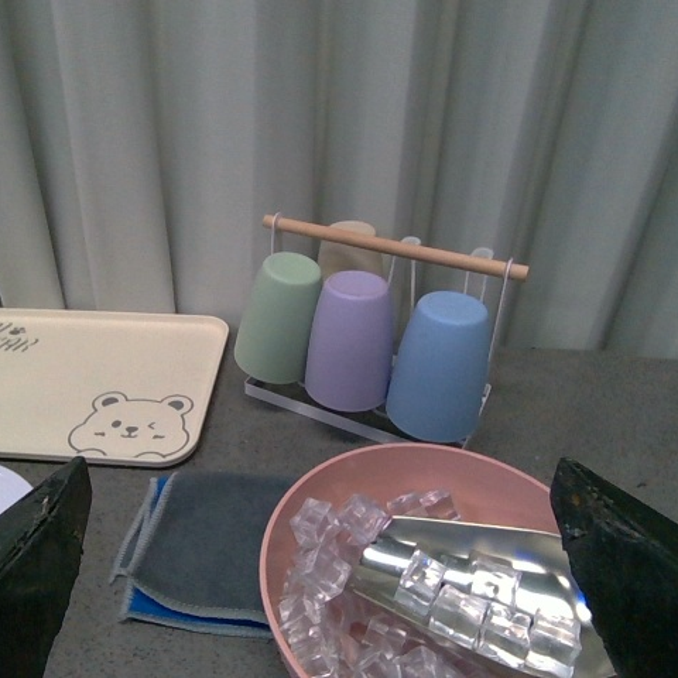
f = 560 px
For the TCP to reach the pink bowl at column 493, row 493, what translation is needed in the TCP frame?
Right by 14.5 centimeters, down by 20.2 centimeters, forward by 19.9 centimeters

For the TCP to reach the metal scoop, what translation is needed in the TCP frame?
Right by 14.0 centimeters, down by 18.0 centimeters, forward by 13.3 centimeters

